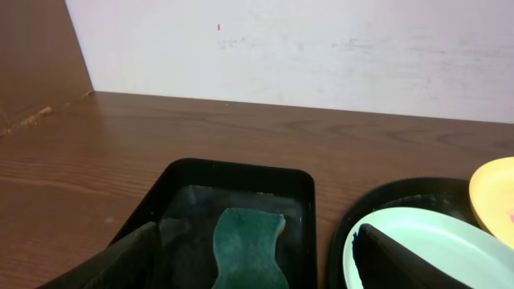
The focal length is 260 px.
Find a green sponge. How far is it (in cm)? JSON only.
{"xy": [249, 228], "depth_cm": 26.7}
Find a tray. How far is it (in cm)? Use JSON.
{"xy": [201, 187], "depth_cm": 36.4}
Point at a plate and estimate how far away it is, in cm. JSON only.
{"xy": [463, 251], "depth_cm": 27.5}
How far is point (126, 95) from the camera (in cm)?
66.3
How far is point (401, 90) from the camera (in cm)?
55.9
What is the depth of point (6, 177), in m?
0.381
